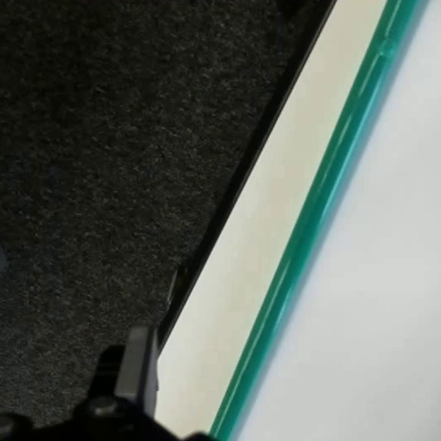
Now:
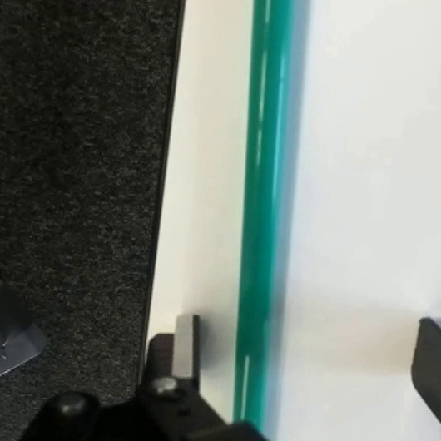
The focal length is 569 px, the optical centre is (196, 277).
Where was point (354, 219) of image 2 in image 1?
[362, 248]
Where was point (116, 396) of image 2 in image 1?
[56, 333]
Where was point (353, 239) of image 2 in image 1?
[356, 262]
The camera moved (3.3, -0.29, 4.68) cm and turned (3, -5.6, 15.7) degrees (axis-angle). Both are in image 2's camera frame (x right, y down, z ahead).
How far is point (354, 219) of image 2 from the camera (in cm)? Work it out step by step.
Same point in image 1: (362, 248)
Lens distortion: small
Without the rotation = (362, 248) rotated by (-3, 5.6, -15.7) degrees = (412, 224)
Parallax in x = 412 - 354 = 58 px
Pixels from centre = 412 - 196 = 216 px
Depth = (focal length × move right - pixels from centre × move ahead) / parallax = (569 × 3.3 - 216 × 4.68) / 58 = (1877.7 - 1010.88) / 58 = 866.82 / 58 = 14.9 cm
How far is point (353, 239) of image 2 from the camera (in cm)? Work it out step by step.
Same point in image 1: (356, 262)
Lens distortion: small
Without the rotation = (356, 262) rotated by (-3, 5.6, -15.7) degrees = (410, 240)
Parallax in x = 410 - 353 = 57 px
Pixels from centre = 410 - 196 = 214 px
Depth = (focal length × move right - pixels from centre × move ahead) / parallax = (569 × 3.3 - 214 × 4.68) / 57 = (1877.7 - 1001.52) / 57 = 876.18 / 57 = 15.4 cm
